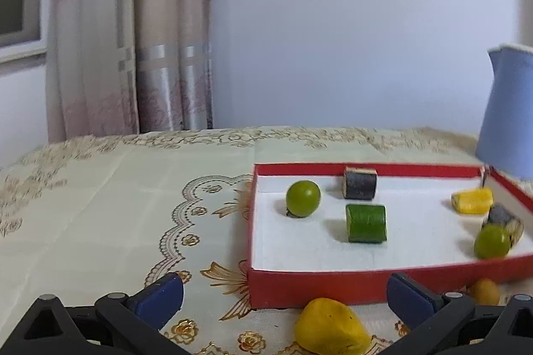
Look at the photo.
If this photo were flipped vertically, top to bottom, would the blue electric kettle be on the left or right side of the yellow mango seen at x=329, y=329?

right

To centre the blue electric kettle by extending the frame, which side should I extend, right or left?

right

Would the yellow mango take up more of the picture if it were relocated to the blue electric kettle's position?

no

To push the green chunk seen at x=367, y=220 off the nearer of the photo's left and right edges, which side of it do I poke, left or right?

left

Which wording, farther from or closer to, turns 'the green chunk is ___ the lens than the blue electric kettle' into an incorrect statement?

farther from

